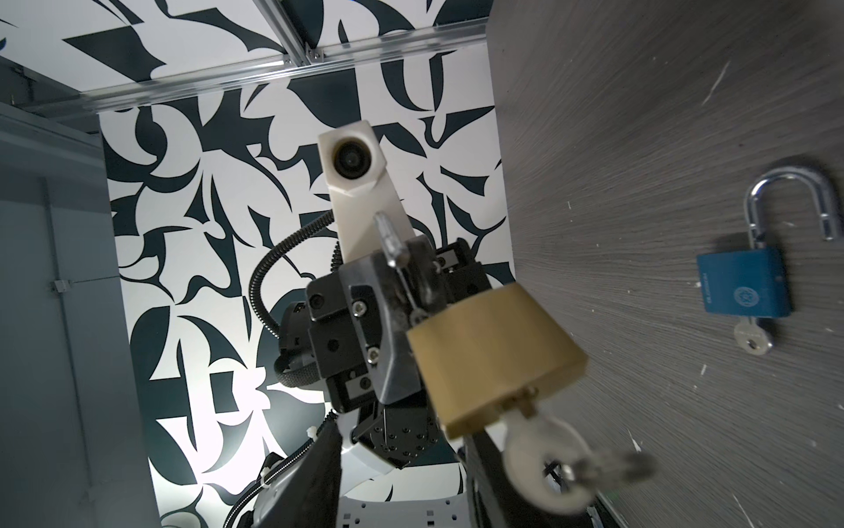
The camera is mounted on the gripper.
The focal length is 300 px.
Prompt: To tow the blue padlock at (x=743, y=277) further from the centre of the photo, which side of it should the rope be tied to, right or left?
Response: Right.

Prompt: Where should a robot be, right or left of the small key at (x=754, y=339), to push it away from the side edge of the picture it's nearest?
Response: Right.

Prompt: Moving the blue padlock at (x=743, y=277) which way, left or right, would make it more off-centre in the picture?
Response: Right.

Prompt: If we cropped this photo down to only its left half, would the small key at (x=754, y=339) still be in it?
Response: No.

